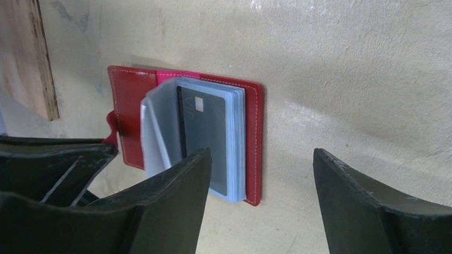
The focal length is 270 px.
Query: Which way should the end effector shift to line up with the red cover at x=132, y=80, left or right?
Result: left
Query: Quick one: fingertip distance to the wooden board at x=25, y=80?
Result: 40.1 cm
Query: How far forward of the tool tip is the red cover, along the tool axis?
Result: 9.9 cm
